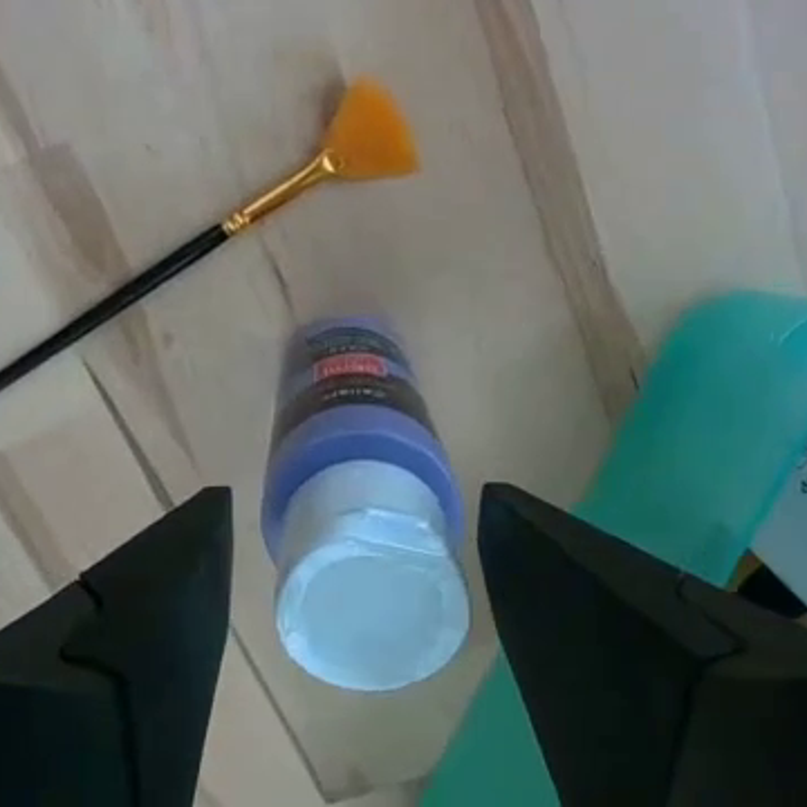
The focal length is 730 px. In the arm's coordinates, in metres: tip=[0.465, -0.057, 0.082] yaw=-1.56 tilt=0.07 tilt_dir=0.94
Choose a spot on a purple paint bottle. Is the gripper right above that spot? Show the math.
Purple paint bottle: pixel (362, 485)
Where the gripper would land: (376, 521)
Offset right in the image ~ -0.003 m
Offset up in the image ~ 0.008 m
Image right, in the arm's axes = (cos(yaw), sin(yaw)) = (cos(-1.56), sin(-1.56)) = (0.011, -1.000)
Image up, in the arm's axes = (-sin(yaw), cos(yaw)) = (1.000, 0.011)
Move = offset right * image right + offset up * image up = -0.003 * (0.011, -1.000) + 0.008 * (1.000, 0.011) = (0.008, 0.003) m
New position = tip + move = (0.465, -0.057) + (0.008, 0.003) = (0.473, -0.054) m
Length of the move = sqrt(0.008**2 + 0.003**2) = 0.009 m
Lined up (within 0.02 m)? 0.009 < 0.02, so yes
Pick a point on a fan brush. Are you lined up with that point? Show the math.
Fan brush: pixel (362, 131)
Where the gripper would land: (376, 521)
Offset right in the image ~ -0.003 m
Offset up in the image ~ 0.059 m
Image right, in the arm's axes = (cos(yaw), sin(yaw)) = (cos(-1.56), sin(-1.56)) = (0.011, -1.000)
Image up, in the arm's axes = (-sin(yaw), cos(yaw)) = (1.000, 0.011)
Move = offset right * image right + offset up * image up = -0.003 * (0.011, -1.000) + 0.059 * (1.000, 0.011) = (0.059, 0.004) m
New position = tip + move = (0.465, -0.057) + (0.059, 0.004) = (0.524, -0.053) m
Length of the move = sqrt(0.059**2 + 0.004**2) = 0.059 m
Lined up (within 0.02 m)? 0.059 >= 0.02, so no
